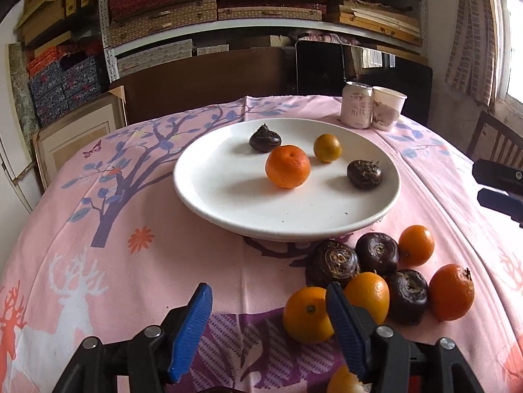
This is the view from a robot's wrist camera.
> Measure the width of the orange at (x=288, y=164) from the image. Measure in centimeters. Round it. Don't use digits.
five centimetres
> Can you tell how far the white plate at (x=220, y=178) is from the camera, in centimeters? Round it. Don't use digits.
twenty-six centimetres
